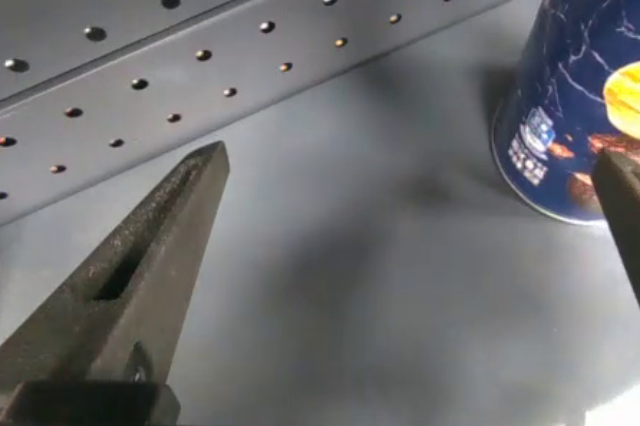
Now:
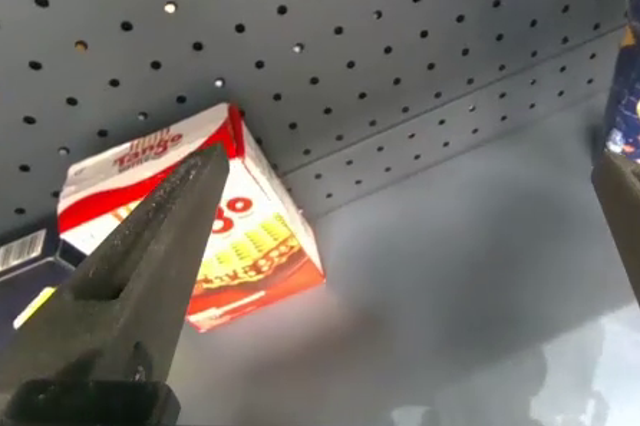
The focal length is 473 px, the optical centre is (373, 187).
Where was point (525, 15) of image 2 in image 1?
out of view
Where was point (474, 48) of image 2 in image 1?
out of view
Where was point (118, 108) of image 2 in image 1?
out of view
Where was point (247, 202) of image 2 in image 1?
out of view
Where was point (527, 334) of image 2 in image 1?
out of view
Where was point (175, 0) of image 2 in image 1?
out of view
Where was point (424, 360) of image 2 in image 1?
out of view
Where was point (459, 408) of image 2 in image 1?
out of view
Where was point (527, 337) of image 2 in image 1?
out of view
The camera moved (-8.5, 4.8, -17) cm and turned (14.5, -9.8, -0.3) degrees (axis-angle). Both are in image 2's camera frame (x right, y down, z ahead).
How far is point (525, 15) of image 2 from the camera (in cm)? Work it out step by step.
In image 1: out of view, so can't triangulate
Depth ≈ 34.1 cm
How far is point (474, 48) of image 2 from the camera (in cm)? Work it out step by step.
In image 1: out of view, so can't triangulate
Depth ≈ 34.6 cm
